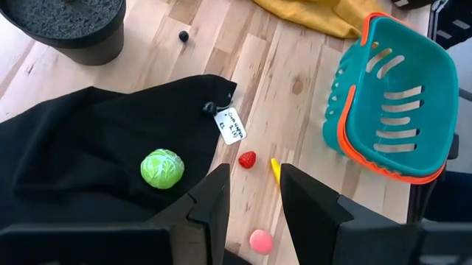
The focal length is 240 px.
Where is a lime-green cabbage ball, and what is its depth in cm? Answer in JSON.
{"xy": [163, 168], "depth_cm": 28.6}
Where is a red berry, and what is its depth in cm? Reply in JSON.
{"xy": [246, 159], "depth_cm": 34.4}
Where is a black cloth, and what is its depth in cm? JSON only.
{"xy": [77, 143], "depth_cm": 28.9}
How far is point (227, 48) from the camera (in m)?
0.39
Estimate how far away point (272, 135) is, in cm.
37.7
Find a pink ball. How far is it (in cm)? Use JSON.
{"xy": [261, 239], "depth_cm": 32.7}
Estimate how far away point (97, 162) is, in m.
0.29
